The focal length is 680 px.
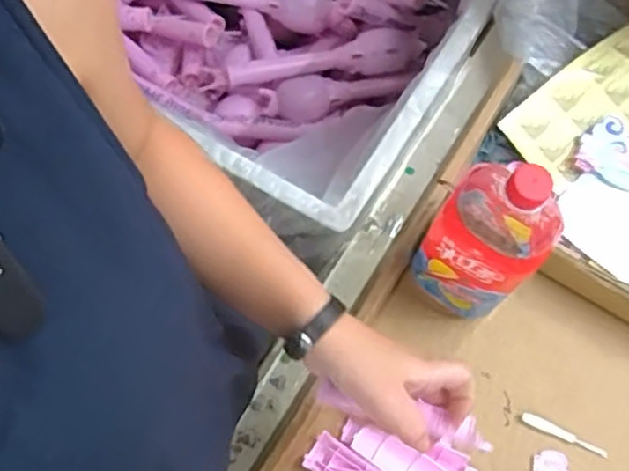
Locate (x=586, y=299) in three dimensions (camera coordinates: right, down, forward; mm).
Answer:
(272, 64, 675)

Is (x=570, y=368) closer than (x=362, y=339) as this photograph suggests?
No

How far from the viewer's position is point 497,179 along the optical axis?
57.3 cm

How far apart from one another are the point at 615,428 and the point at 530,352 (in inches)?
4.04

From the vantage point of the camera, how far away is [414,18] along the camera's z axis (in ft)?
3.48

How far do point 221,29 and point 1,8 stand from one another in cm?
94.4

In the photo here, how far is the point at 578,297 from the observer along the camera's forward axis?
2.220 ft

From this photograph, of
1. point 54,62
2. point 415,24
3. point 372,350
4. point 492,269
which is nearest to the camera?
point 54,62

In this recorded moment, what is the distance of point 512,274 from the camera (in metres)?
0.53

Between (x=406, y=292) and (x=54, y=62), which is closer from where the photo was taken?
(x=54, y=62)

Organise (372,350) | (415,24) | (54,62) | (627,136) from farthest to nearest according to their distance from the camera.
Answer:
(415,24) → (627,136) → (372,350) → (54,62)

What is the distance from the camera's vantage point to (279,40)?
113.1cm

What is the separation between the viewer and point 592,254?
2.166 feet

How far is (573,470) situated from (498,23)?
0.47 meters

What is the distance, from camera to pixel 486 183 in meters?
0.57

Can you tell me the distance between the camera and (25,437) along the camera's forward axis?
0.24 metres

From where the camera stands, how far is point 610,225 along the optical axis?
67.3 centimetres

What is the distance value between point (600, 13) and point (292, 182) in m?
0.39

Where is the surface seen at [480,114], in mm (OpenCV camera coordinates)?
(169, -122, 694)

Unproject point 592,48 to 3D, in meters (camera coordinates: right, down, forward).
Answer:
(0.292, -0.196, 0.718)

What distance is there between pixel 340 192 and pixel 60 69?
46.0 centimetres

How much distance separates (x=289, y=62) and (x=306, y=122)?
94 millimetres

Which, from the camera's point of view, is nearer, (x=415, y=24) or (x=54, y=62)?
(x=54, y=62)
